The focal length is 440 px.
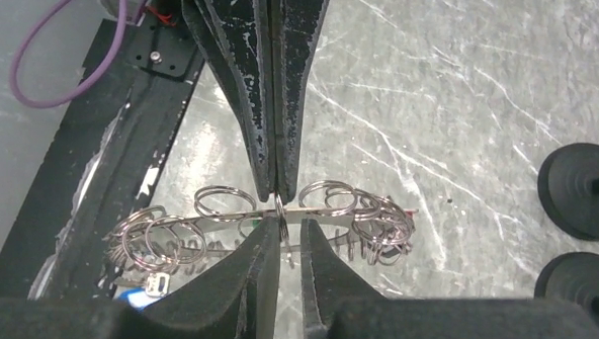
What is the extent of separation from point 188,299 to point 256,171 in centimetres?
6.0

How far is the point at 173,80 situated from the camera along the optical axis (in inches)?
19.51

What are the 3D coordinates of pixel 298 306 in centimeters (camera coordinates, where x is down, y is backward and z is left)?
(13.6, -43.6, 0.0)

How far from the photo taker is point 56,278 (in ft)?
1.41

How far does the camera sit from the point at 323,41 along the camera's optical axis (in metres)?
0.52

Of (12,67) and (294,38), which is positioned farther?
(12,67)

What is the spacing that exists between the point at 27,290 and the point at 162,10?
0.33 metres

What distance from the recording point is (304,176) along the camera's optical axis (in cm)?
47.4

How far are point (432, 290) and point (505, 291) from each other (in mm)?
77

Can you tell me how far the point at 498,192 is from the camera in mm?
478

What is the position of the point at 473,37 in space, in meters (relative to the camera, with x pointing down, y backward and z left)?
(-0.160, -0.532, -0.212)

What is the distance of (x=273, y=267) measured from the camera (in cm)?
11.9

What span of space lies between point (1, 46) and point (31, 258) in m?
0.25

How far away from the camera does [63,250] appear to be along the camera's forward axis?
437 millimetres

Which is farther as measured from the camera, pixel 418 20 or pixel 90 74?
pixel 418 20

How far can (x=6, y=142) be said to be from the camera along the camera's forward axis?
466mm

